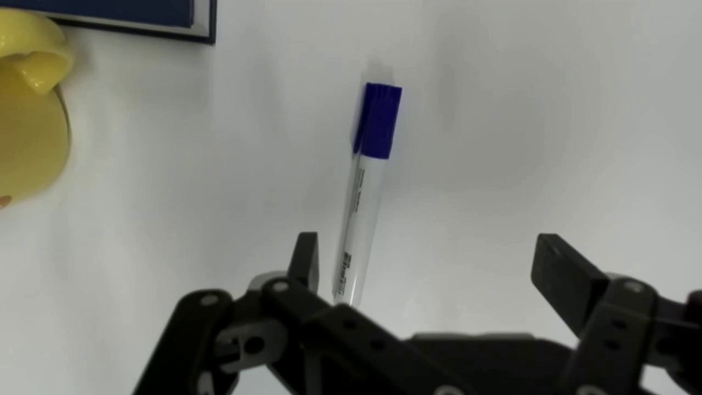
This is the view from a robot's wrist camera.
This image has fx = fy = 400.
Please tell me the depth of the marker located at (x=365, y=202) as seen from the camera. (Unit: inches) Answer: It's roughly 8.5 inches from the lens.
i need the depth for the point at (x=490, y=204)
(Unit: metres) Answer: Close to 0.230 metres.
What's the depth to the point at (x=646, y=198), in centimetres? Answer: Maybe 23.2 centimetres.
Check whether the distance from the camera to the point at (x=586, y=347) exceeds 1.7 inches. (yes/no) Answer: Yes
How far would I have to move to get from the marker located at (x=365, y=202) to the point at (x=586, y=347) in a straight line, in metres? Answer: Looks like 0.143 metres.
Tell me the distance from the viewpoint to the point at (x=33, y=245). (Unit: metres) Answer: About 0.227 metres.
